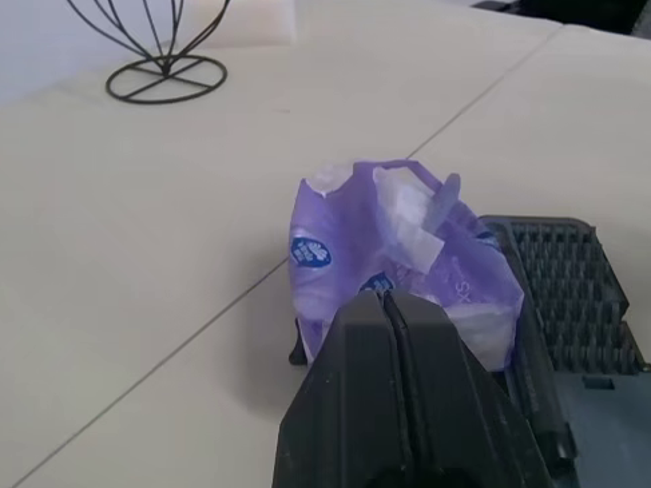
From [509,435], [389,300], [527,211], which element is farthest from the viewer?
[527,211]

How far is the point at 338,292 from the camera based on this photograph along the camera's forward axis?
23.8 cm

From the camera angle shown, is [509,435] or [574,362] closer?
[509,435]

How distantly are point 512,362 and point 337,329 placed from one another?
19.1 cm

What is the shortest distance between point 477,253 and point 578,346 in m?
0.07

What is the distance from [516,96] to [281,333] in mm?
358

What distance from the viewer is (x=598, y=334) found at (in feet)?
0.82

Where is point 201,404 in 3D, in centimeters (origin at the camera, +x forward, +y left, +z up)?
(24.6, 5.8, -7.6)

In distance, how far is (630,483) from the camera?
0.644 ft

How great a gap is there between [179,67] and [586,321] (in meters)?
0.48

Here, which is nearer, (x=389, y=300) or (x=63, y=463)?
(x=389, y=300)

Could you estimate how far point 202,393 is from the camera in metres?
0.25

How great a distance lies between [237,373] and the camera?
0.26 meters

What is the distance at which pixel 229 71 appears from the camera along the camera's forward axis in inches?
22.05

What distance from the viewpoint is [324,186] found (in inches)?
11.65

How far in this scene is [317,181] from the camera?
300 millimetres

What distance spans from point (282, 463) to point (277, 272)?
0.26 metres

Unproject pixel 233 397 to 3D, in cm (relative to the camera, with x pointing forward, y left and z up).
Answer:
(24.8, 4.4, -7.3)

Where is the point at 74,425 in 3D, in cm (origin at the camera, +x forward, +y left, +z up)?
(23.8, 11.5, -8.3)

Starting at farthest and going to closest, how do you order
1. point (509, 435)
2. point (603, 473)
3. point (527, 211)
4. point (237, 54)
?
point (237, 54) → point (527, 211) → point (603, 473) → point (509, 435)

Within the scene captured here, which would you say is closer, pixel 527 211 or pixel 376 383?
pixel 376 383

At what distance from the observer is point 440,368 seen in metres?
0.07

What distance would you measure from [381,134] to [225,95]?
16.6 cm
